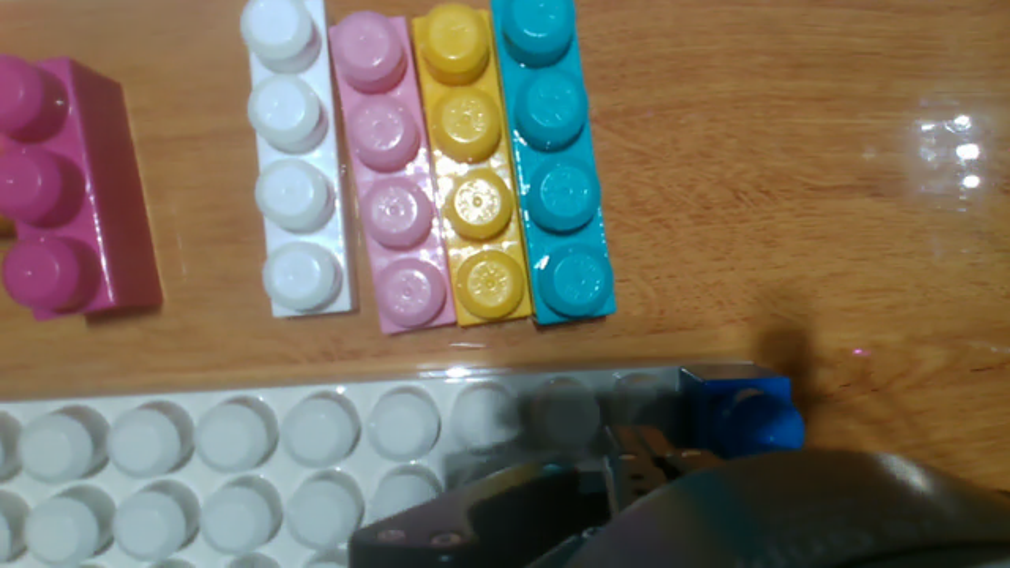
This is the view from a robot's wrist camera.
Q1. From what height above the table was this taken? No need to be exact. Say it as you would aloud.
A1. three hundred eleven millimetres

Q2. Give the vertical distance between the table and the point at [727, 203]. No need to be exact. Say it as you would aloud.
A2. zero millimetres

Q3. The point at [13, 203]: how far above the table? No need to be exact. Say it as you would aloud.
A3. fifty-eight millimetres

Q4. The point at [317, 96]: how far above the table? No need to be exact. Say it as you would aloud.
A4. thirty-one millimetres

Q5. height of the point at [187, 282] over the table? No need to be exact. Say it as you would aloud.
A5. zero millimetres

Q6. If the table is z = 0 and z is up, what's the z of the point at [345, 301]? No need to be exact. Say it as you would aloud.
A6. twenty millimetres

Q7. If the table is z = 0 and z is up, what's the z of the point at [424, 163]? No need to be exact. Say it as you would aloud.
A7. twenty-one millimetres

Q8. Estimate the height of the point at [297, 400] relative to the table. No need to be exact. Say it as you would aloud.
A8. twenty-four millimetres

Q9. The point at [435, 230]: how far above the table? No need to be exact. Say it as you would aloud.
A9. twenty-one millimetres

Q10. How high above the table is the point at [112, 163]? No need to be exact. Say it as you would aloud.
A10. twenty millimetres

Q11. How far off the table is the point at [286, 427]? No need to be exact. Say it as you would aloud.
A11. thirty-six millimetres

